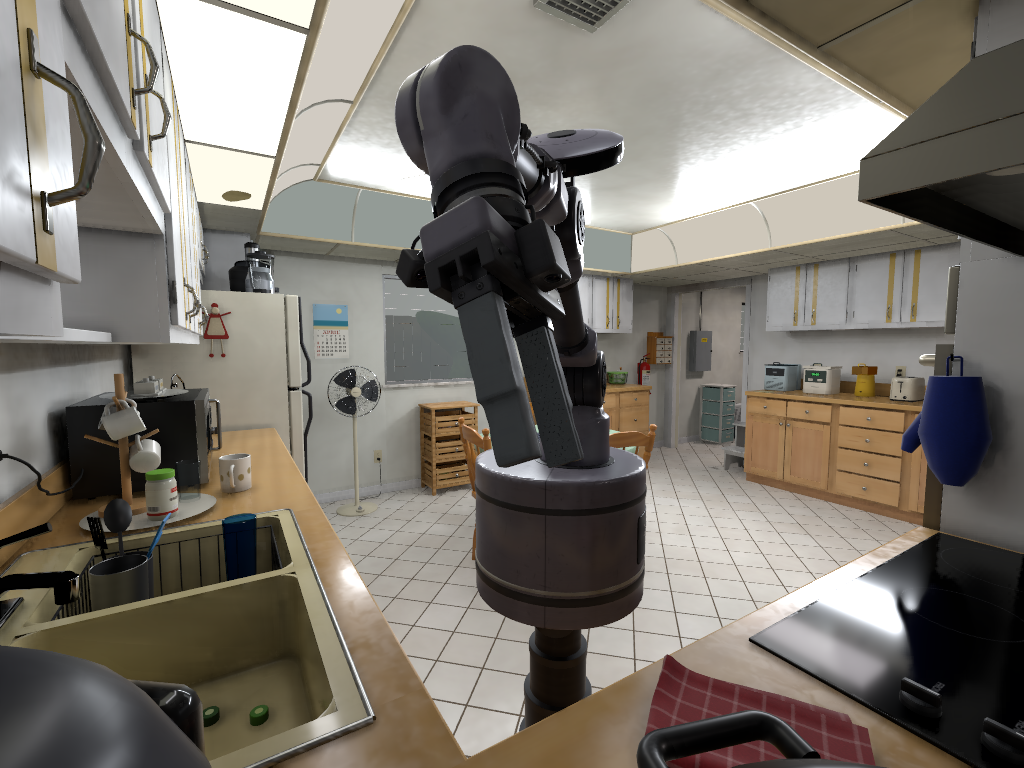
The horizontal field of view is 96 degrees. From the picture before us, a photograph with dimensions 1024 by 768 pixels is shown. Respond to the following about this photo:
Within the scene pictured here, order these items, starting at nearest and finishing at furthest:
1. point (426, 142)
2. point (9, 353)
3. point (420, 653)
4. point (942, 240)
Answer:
point (426, 142), point (9, 353), point (420, 653), point (942, 240)

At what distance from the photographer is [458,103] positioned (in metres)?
0.32

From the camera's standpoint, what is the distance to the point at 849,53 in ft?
4.00

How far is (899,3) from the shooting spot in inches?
40.97

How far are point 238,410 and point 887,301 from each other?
479.7 cm

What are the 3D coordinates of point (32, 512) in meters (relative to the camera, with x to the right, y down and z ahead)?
(-1.143, 0.306, 1.109)

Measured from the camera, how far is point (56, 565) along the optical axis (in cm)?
94.8

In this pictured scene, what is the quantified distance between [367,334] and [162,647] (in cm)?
349.9

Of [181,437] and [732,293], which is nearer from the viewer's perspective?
[181,437]

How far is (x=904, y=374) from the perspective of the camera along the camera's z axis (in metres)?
4.00

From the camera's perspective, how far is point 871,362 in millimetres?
4203

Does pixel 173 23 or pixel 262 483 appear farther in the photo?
pixel 262 483

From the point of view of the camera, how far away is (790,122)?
2.26 m

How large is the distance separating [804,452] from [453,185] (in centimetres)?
472.3

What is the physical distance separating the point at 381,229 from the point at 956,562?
3569 mm

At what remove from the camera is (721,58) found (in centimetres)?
175.7

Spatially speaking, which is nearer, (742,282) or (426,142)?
(426,142)

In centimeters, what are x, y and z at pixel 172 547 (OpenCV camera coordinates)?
(-81.6, 39.3, 111.7)

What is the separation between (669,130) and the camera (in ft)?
7.70

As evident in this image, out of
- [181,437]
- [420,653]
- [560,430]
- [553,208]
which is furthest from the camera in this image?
[420,653]

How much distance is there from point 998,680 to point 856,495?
390.0cm

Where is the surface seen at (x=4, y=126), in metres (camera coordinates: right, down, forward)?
(-0.276, -0.140, 0.253)

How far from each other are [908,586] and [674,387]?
5439 millimetres
